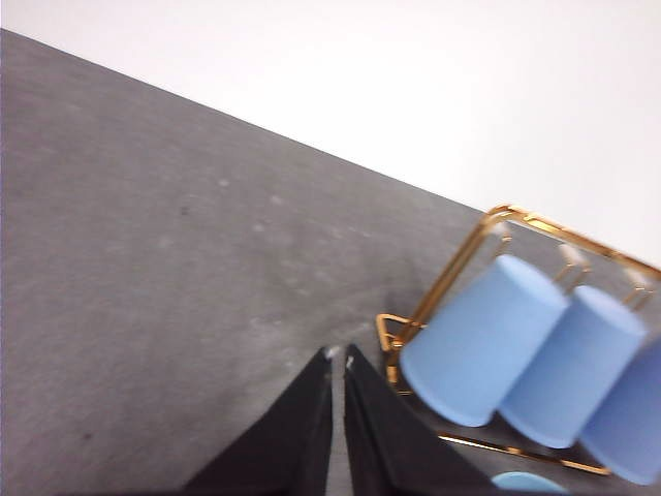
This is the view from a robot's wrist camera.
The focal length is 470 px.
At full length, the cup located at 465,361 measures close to 13 centimeters.
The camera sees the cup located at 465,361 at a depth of 34 centimeters.
